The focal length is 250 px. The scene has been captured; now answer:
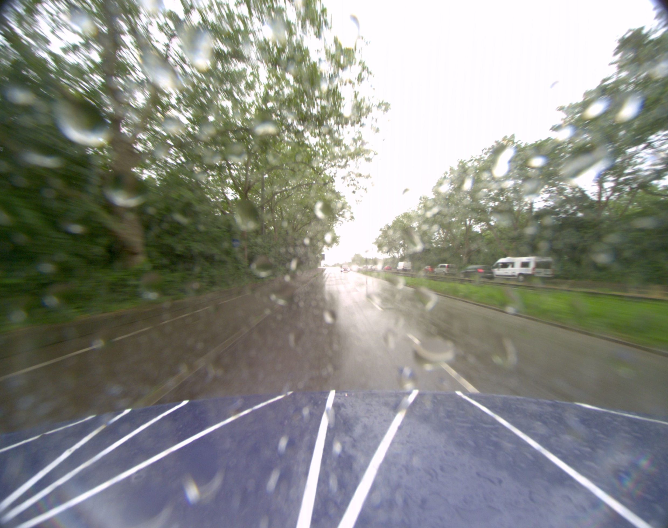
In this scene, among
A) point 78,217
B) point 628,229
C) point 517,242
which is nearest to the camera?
point 78,217

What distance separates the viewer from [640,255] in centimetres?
2104

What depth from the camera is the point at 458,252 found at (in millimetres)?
50977

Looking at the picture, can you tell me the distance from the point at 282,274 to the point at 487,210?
32893 mm

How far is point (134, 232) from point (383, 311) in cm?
895

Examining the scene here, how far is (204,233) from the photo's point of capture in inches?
466

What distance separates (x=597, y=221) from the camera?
2487 cm

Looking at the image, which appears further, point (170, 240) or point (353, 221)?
point (353, 221)

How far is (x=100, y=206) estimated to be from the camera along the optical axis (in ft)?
30.3

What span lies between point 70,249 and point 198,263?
232 inches

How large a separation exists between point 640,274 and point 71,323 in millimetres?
34843

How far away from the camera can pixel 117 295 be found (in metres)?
7.76

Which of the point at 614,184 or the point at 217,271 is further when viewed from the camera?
the point at 614,184

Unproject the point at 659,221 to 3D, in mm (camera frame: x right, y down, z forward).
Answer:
(26053, -3352, 19756)

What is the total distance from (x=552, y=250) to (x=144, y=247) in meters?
36.4

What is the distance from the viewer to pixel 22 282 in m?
6.02

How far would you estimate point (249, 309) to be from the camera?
8.82 m

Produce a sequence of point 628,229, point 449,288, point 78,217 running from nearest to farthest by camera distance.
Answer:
point 78,217 < point 449,288 < point 628,229

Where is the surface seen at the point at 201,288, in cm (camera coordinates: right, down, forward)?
(-624, 115, 1145)

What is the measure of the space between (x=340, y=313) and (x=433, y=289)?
7005mm

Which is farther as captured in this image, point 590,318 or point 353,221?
point 353,221

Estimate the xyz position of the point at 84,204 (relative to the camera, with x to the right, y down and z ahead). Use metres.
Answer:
(-6.91, -1.64, 6.81)

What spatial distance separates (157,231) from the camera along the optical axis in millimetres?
9676
